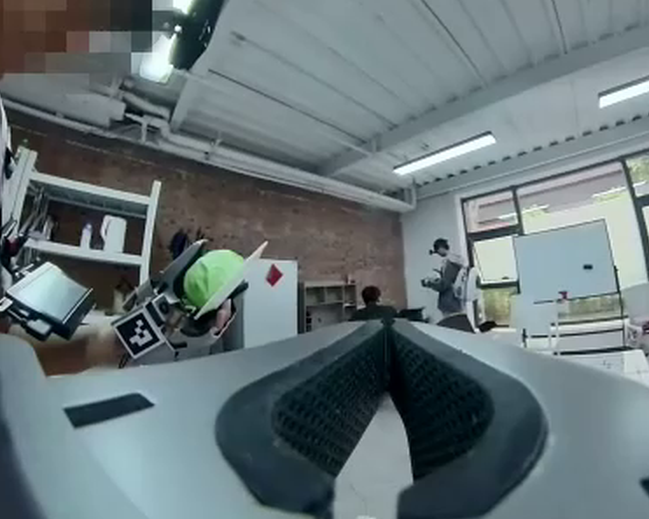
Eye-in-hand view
Prompt: What's the camera's distance to the whiteboard?
Response: 237 cm.

